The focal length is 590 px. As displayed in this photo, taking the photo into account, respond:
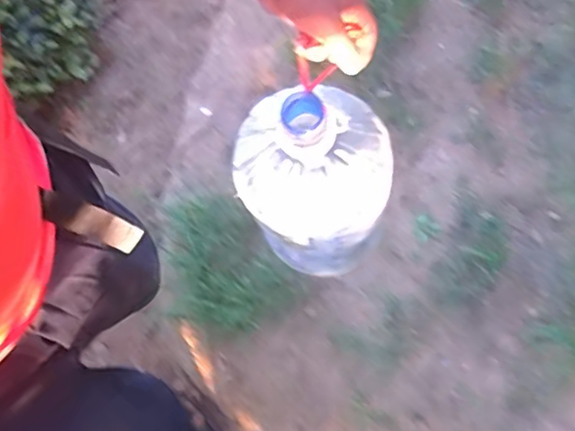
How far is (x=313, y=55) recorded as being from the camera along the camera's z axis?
59.2 centimetres

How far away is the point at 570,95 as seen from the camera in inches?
59.18

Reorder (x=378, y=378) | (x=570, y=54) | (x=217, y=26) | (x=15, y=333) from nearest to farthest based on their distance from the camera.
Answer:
1. (x=15, y=333)
2. (x=378, y=378)
3. (x=570, y=54)
4. (x=217, y=26)

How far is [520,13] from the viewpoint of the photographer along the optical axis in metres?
1.631

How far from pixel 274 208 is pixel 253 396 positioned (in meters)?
0.585

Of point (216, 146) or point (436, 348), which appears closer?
point (436, 348)

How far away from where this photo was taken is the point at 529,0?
5.444ft

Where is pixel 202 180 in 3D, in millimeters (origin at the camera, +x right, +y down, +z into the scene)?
(-202, -84, 1399)

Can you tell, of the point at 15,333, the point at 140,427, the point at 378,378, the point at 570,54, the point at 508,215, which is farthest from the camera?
the point at 570,54

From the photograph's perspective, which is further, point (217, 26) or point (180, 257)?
point (217, 26)

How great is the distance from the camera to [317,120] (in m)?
0.707

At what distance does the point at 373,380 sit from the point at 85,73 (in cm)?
104.4

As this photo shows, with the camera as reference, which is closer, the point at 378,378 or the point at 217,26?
the point at 378,378

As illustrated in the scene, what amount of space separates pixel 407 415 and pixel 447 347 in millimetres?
164

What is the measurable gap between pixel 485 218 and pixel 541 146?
0.935 ft

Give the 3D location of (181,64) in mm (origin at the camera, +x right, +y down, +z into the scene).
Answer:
(-311, -442, 1712)

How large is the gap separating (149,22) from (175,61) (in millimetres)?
174

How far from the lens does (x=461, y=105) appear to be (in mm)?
1481

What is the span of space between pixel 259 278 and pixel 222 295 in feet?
0.284

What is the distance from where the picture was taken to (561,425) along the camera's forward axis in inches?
47.21

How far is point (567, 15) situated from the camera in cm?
156.2

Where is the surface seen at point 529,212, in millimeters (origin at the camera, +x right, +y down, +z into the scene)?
(573, -8, 1385)

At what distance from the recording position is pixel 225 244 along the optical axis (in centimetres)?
130.0
